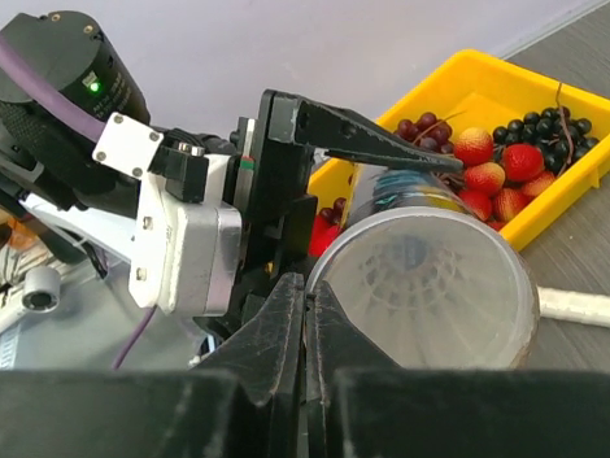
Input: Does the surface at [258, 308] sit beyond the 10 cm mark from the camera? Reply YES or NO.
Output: YES
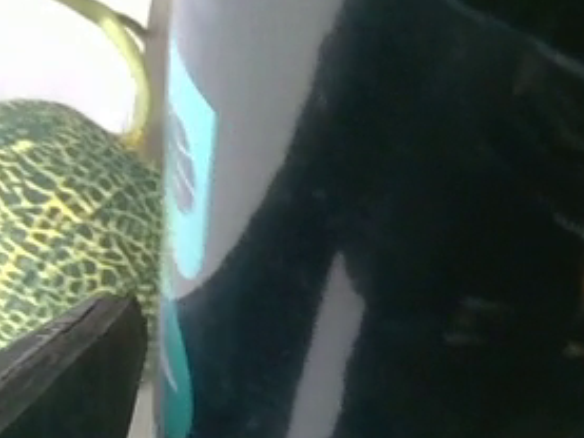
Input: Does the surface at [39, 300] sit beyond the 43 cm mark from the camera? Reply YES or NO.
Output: NO
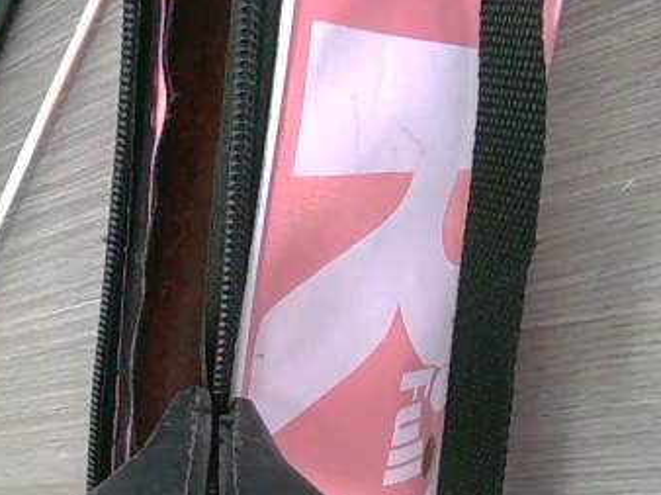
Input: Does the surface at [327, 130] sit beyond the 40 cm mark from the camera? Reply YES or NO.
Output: NO
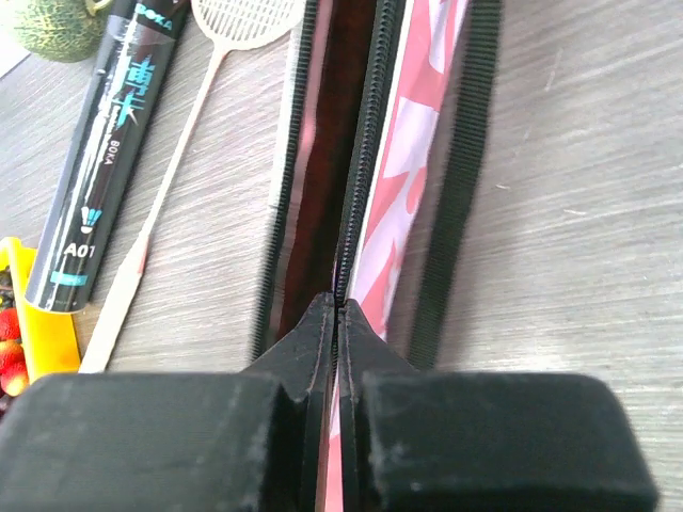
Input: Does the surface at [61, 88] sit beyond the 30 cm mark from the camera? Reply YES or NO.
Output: YES
